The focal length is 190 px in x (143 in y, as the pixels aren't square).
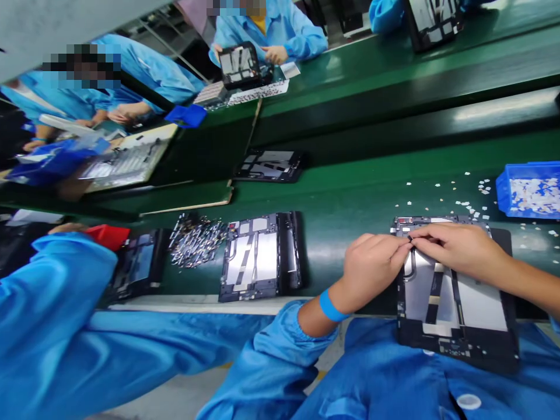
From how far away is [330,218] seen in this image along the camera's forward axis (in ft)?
1.549

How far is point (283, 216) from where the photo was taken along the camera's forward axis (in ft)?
1.700

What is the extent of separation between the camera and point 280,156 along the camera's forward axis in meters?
0.652

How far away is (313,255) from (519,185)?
1.677ft

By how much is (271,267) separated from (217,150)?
678mm

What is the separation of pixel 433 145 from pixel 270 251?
0.543 meters

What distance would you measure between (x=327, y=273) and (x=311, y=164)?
40.8cm

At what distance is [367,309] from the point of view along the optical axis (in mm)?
333

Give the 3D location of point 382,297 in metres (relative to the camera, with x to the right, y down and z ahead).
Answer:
(0.188, 0.227, 0.315)

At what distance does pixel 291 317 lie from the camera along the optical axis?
1.015 feet

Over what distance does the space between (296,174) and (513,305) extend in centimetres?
60.0

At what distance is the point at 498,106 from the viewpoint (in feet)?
1.049

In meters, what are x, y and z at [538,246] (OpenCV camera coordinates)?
(0.451, 0.090, 0.186)

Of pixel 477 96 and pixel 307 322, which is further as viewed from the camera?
pixel 477 96

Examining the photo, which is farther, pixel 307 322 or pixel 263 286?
pixel 263 286

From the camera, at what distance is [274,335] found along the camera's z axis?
0.308 metres

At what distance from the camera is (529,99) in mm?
281

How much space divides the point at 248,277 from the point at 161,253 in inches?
16.44

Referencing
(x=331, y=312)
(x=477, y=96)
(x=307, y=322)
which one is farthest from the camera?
(x=477, y=96)

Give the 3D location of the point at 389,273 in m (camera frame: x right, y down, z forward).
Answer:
(0.141, 0.116, 0.217)

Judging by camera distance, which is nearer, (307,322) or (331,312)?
(331,312)

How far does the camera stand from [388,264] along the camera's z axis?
215 mm

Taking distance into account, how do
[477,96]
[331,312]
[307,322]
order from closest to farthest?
[331,312] → [307,322] → [477,96]
